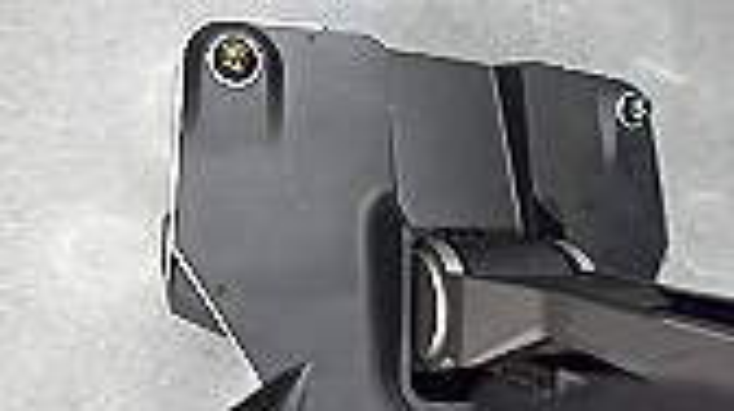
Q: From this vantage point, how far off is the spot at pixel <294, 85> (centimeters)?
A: Approximately 43.4 cm.
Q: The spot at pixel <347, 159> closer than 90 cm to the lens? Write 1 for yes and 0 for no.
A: 1
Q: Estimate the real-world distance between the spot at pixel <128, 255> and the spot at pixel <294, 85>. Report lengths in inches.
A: Approximately 17.2 in.
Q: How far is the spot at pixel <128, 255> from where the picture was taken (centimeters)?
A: Approximately 65.1 cm.
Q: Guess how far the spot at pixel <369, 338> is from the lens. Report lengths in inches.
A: Approximately 15.9 in.
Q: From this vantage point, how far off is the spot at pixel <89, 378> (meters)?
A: Approximately 0.637 m.
